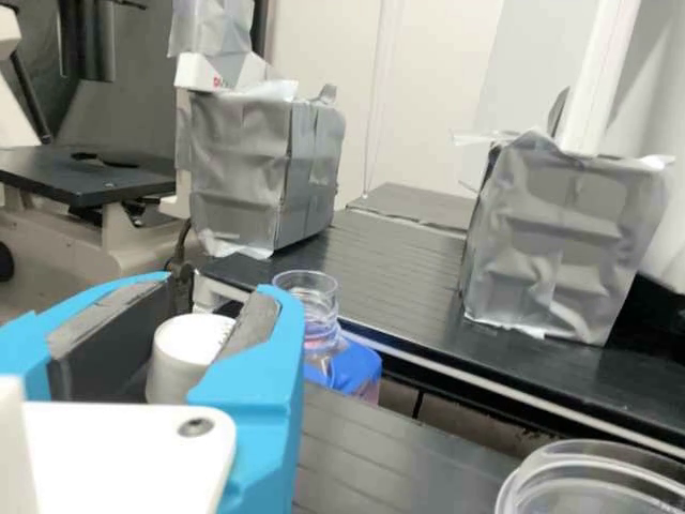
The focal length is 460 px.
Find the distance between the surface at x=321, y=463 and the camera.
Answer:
Looks like 16.0 cm.
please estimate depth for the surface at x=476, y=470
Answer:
It's roughly 16.7 cm from the lens.
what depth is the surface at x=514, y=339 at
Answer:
28.8 cm or so.
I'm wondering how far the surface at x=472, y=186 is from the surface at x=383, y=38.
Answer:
I get 28.8 cm.
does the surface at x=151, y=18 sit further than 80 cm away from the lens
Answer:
Yes.
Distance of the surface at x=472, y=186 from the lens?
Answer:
Roughly 55.2 cm.
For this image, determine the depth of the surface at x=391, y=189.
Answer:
It's 77.3 cm away.
